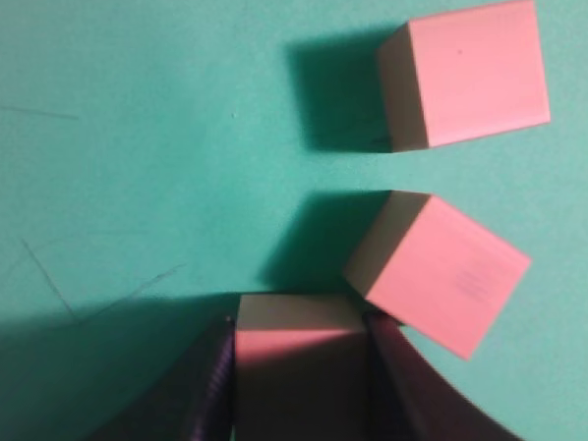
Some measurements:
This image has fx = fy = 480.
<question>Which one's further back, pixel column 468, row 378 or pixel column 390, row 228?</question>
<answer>Pixel column 468, row 378</answer>
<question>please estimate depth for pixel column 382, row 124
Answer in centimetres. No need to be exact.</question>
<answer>14 centimetres</answer>
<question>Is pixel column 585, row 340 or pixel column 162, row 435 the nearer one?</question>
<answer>Pixel column 162, row 435</answer>
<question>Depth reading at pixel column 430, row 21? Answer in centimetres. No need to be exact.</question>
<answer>11 centimetres</answer>
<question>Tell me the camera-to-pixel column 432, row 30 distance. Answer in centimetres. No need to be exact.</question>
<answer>11 centimetres</answer>
